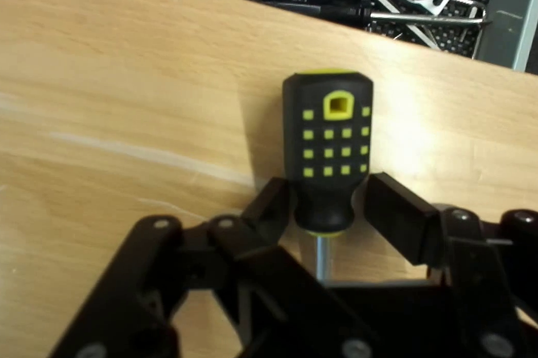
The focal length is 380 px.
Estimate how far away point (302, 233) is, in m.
0.177
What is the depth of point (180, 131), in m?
0.167
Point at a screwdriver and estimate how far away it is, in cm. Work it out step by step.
Pixel: (328, 94)
Endpoints: (286, 175), (367, 175)
Apparent size = 367 - 286 = 81 px
Real size ≈ 3.2 cm
Distance from the camera = focal length × real size / apparent size = 380 × 3.2 / 81 = 15.0 cm
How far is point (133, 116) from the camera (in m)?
0.164
